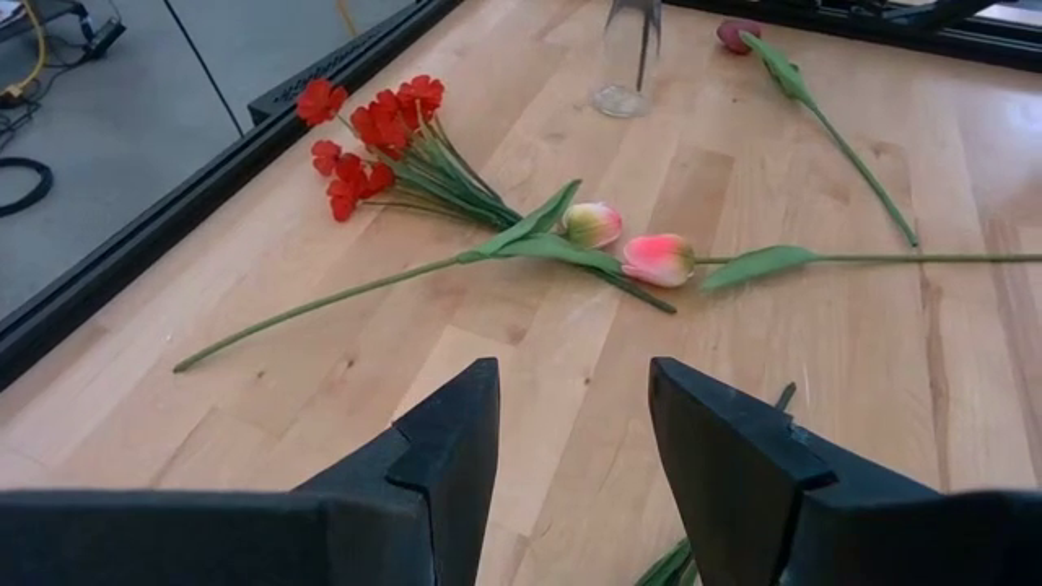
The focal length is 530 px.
Q: What length does the pink tulip bud located at (660,262) have? Measure in centimetres. Digits only.
A: 4.7
Q: Is the pink tulip bud located at (660,262) small enough across to fit a 6.2 cm opening?
A: Yes.
Q: What is the depth value of the long green leaf located at (775,259)? Measure in centimetres. Digits only.
A: 35.9
